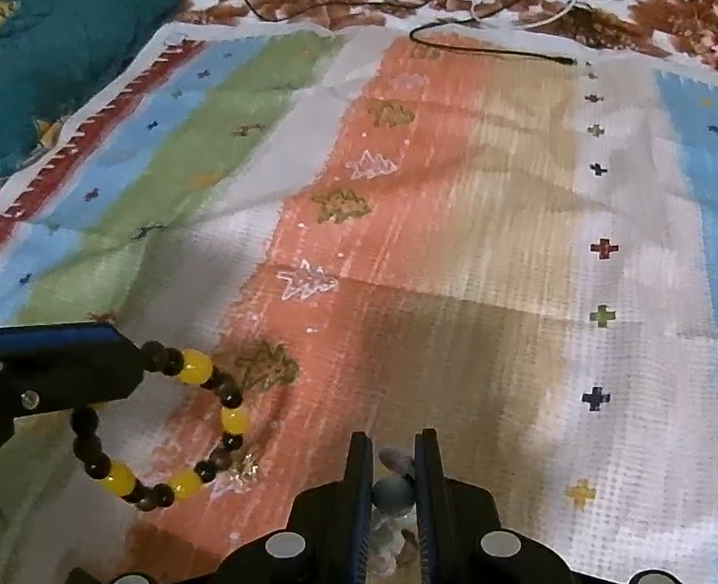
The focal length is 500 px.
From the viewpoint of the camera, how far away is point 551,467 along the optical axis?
0.232 meters

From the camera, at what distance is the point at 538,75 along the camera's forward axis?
486 millimetres

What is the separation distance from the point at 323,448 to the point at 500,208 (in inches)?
8.40

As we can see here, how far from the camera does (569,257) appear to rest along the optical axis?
31.9 cm

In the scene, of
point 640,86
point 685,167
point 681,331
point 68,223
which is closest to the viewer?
point 681,331

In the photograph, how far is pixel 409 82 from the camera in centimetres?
48.2

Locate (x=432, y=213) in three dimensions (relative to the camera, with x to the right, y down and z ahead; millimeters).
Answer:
(53, -57, 359)

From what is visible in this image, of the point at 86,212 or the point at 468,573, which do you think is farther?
the point at 86,212

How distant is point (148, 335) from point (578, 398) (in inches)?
10.81

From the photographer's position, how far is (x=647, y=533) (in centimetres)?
19.9

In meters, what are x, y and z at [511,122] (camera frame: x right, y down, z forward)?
(0.139, -0.159, 0.433)

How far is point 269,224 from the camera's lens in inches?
14.26

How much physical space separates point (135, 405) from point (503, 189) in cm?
30.2

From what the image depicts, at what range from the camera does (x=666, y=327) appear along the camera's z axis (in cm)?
27.1

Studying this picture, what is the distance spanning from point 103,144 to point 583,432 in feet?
1.816

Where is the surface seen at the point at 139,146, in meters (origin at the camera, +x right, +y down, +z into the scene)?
(-0.235, -0.157, 0.486)

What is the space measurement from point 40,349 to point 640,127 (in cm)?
49.8

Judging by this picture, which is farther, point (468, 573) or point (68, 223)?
point (68, 223)

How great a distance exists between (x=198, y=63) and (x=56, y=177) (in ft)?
0.813

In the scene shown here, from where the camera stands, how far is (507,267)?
1.050ft

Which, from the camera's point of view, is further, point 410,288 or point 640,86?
point 640,86

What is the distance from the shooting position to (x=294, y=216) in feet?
1.188

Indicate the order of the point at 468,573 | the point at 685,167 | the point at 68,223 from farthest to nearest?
the point at 68,223 > the point at 685,167 > the point at 468,573
